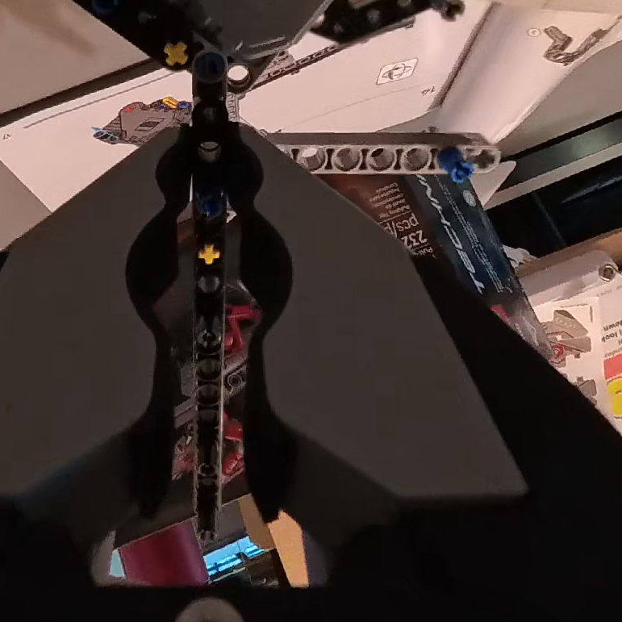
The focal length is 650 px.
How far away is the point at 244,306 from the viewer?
13.46 inches

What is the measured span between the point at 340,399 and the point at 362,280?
2.1 centimetres

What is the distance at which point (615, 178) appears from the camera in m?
2.38

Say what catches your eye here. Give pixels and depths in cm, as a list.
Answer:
- grey beam (382,156): 15.3 cm
- long black beam (206,294): 14.1 cm

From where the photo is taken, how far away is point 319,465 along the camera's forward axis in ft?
0.24

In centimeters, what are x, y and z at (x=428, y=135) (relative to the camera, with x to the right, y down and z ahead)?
(2.7, -4.2, 15.4)

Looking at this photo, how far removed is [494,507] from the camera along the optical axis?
71 mm

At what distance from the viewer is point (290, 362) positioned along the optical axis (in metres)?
0.08

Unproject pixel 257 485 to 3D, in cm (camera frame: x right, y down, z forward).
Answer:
(-0.7, 2.0, 8.4)

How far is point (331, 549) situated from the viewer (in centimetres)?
8.0

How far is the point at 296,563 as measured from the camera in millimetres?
489

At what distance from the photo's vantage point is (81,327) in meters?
0.08
